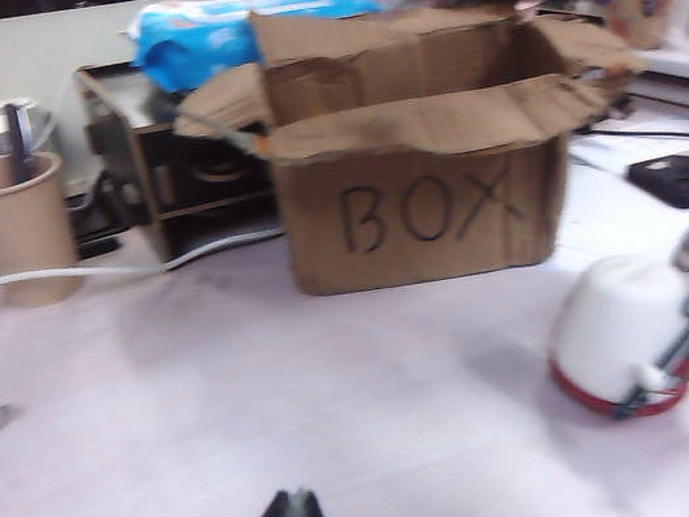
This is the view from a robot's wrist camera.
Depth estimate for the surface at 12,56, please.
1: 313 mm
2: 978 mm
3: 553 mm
3
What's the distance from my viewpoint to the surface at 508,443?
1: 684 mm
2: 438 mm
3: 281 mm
3
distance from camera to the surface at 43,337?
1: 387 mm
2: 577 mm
1
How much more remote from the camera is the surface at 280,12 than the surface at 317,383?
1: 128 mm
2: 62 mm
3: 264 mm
1
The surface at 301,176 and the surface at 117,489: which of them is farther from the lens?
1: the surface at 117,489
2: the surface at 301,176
2
